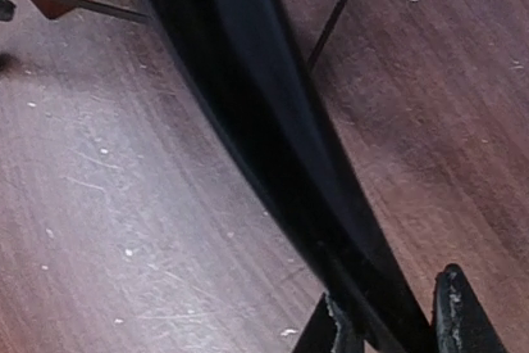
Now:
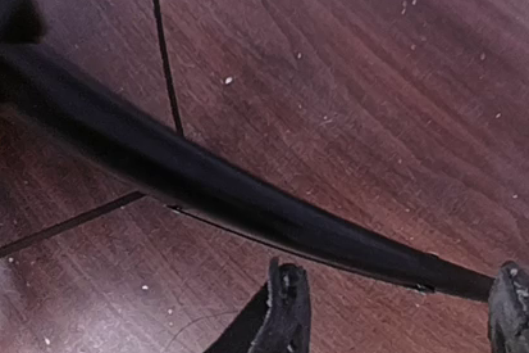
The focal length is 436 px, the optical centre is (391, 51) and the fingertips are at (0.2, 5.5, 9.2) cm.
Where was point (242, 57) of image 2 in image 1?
out of view
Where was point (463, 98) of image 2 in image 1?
out of view
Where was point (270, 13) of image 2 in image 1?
out of view
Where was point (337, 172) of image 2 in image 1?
[519, 124]
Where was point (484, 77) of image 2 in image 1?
out of view
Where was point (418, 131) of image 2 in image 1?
out of view
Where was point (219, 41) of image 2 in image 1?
out of view
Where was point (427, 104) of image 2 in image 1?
out of view
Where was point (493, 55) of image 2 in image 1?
out of view
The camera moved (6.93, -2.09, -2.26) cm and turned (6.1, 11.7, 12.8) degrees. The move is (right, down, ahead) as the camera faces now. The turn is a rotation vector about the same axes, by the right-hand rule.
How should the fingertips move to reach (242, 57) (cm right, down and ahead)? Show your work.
Match in image 1: out of view, so can't triangulate
Estimated depth ≈ 29.7 cm
Right of the camera ≈ -10.6 cm
Down from the camera ≈ 0.4 cm
Offset = (right, down, depth) - fingertips = (-10.6, 0.4, 29.7) - (0.2, 5.5, 9.2) = (-10.8, -5.1, 20.5) cm
Between the fingers? no
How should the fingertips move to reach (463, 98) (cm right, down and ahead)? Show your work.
Match in image 1: out of view, so can't triangulate
Estimated depth ≈ 31.1 cm
Right of the camera = (x - centre x) · depth / focal length = (463 - 391) · 31.1 / 436 = 5.1 cm
Down from the camera = (y - centre y) · depth / focal length = (98 - 51) · 31.1 / 436 = 3.4 cm
Offset = (right, down, depth) - fingertips = (5.1, 3.4, 31.1) - (0.2, 5.5, 9.2) = (4.9, -2.1, 21.9) cm
Between the fingers? no
